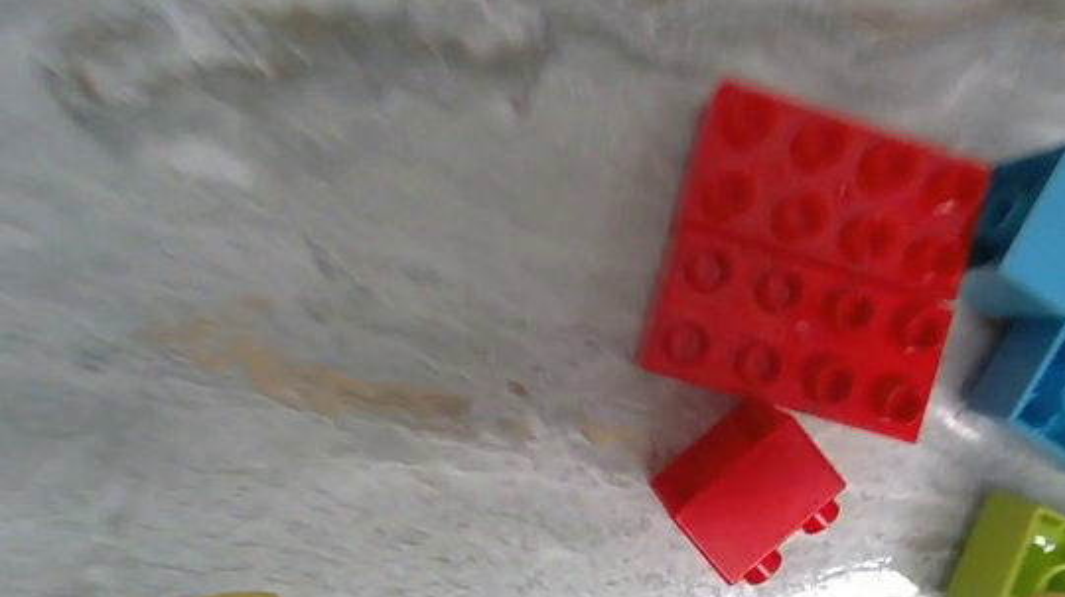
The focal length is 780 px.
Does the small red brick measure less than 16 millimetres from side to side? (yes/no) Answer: no
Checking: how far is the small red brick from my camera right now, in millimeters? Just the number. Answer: 153
